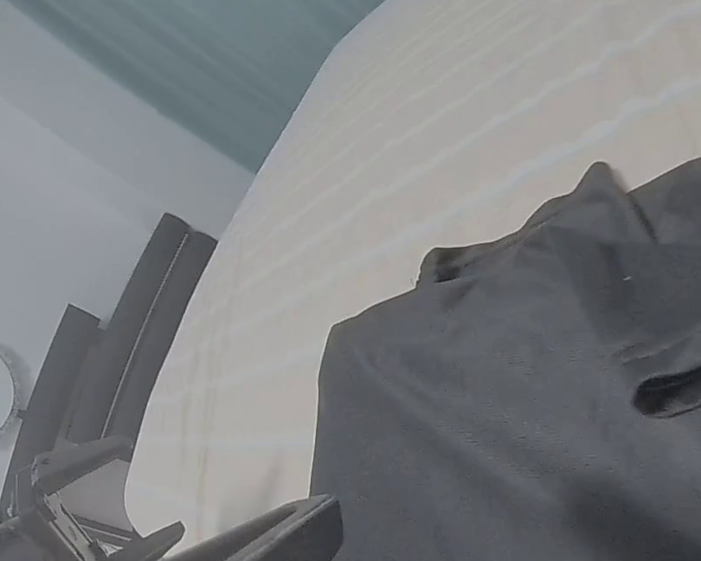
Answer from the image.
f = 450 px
Depth to point <247, 226>, please. Roughly is fine.
927 mm

Depth to point <141, 273>, please. Roughly is fine.
2320 mm

Depth to point <440, 144>, please. Roughly is fine.
392 mm

Depth to point <659, 222>, please. Roughly is fine.
154 mm

Depth to point <666, 222>, please. Roughly is fine.
150 mm

Depth to point <469, 192>, please. Roughly is fine.
313 mm

i need the depth for point <330, 62>
Roughly is fine.
1369 mm

